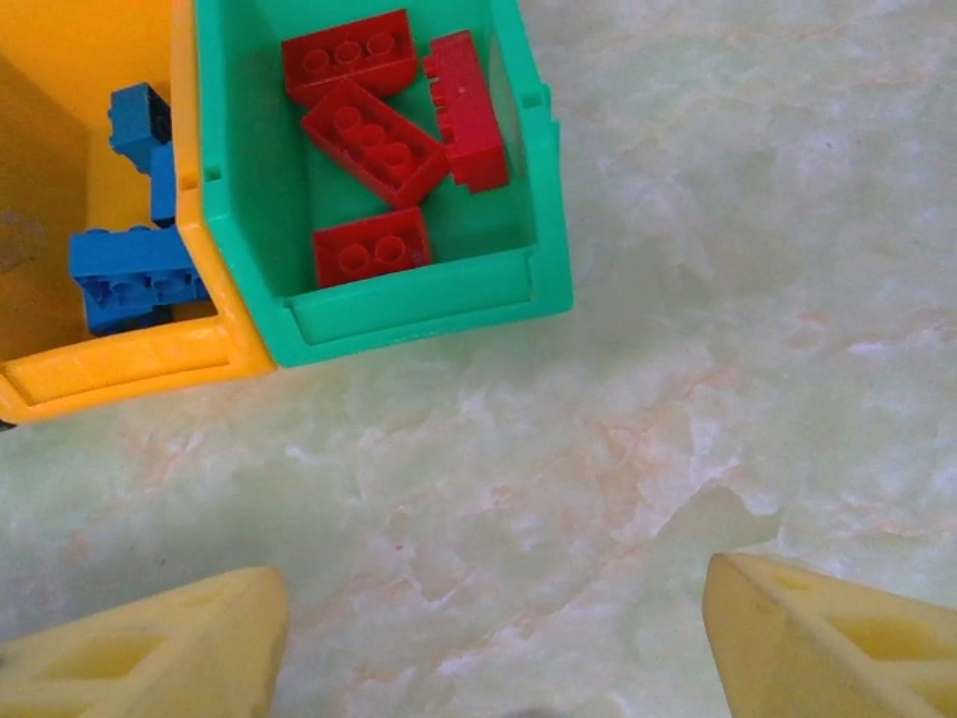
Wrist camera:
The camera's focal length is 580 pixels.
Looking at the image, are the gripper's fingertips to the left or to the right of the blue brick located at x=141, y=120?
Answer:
right
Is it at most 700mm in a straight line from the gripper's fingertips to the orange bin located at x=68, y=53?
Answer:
Yes
